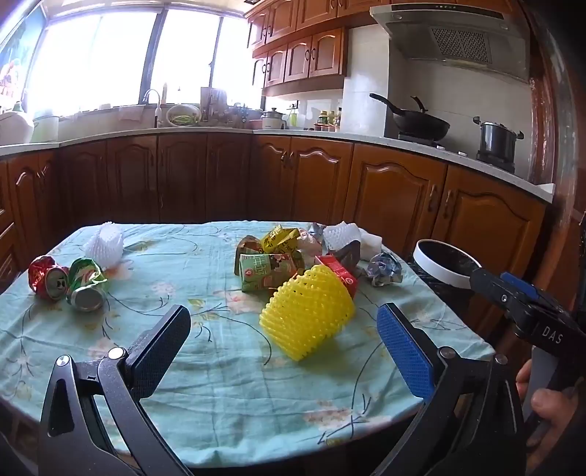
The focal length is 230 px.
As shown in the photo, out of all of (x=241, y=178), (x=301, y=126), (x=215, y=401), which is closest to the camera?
(x=215, y=401)

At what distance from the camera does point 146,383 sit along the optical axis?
0.061 m

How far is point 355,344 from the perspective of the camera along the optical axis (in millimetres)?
246

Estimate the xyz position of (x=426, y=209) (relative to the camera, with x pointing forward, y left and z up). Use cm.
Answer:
(76.2, -57.4, 12.4)

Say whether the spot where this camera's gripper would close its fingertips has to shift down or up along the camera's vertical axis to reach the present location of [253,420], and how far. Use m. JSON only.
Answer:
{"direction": "down", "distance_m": 0.122}

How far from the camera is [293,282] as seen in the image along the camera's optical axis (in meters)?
0.230

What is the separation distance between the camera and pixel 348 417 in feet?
0.502

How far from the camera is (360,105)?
1.170 metres

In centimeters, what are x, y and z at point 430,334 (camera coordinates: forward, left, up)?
(25.7, -21.8, -13.8)

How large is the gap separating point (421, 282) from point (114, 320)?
1.707 feet

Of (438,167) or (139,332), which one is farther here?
(438,167)

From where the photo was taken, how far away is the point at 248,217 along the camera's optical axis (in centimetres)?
184.1

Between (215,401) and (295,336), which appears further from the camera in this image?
(295,336)

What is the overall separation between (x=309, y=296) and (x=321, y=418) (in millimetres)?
123

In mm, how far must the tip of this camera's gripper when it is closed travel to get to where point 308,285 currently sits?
97

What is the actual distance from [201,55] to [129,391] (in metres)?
2.582

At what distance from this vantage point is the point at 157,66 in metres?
1.405

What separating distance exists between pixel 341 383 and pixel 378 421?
6.1 cm

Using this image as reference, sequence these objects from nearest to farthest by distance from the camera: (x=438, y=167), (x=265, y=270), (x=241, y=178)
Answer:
(x=265, y=270), (x=438, y=167), (x=241, y=178)

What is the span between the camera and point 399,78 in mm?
1004

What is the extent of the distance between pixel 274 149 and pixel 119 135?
3.391ft

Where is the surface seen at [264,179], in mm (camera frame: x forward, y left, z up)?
(1566, 120, 430)

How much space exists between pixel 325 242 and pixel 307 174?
33.92 inches

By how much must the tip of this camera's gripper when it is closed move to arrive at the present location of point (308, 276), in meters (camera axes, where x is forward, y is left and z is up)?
(0.098, -0.028, -0.002)

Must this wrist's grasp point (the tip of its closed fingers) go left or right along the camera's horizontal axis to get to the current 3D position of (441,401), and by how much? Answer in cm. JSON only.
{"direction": "right", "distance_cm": 4.7}

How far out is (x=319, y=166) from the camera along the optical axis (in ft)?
3.810

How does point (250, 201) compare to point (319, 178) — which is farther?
point (250, 201)
